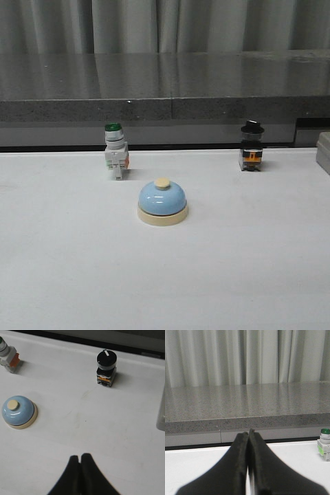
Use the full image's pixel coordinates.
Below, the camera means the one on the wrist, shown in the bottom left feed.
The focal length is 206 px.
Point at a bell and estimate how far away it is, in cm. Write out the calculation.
Pixel: (19, 411)
Edge pixels: (7, 399), (31, 424)
Size in pixels = √((31 − 7)² + (424 − 399)²) = 35 px
Physical size ≈ 6.2 cm
Depth = focal length × physical size / size in pixels = 206 × 6.2 / 35 = 36.5 cm
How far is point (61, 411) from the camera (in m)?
0.398
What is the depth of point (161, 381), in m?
0.402
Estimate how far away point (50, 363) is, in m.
0.451
